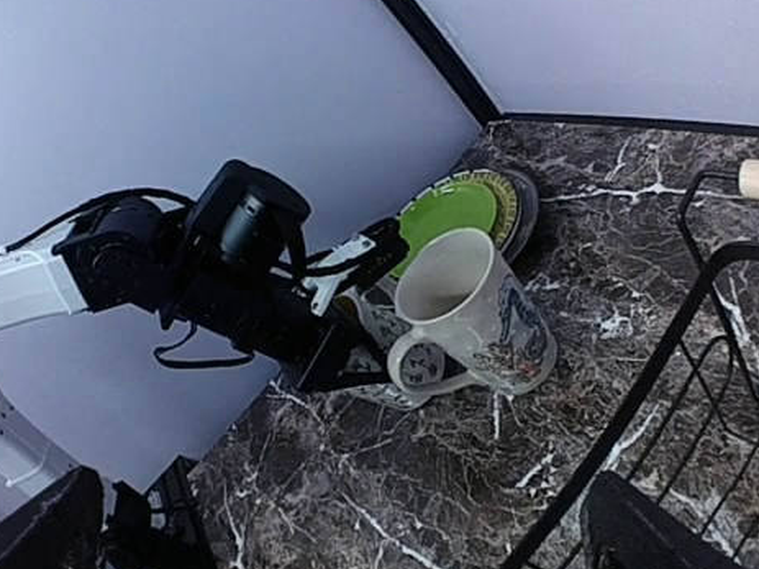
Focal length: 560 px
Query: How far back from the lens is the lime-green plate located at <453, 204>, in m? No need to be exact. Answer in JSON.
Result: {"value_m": 0.66}
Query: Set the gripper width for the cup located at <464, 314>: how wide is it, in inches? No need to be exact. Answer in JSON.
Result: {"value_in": 4}
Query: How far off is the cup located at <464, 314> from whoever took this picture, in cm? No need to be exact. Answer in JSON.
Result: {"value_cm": 40}
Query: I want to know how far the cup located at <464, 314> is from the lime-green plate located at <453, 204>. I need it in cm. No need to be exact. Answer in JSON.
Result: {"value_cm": 28}
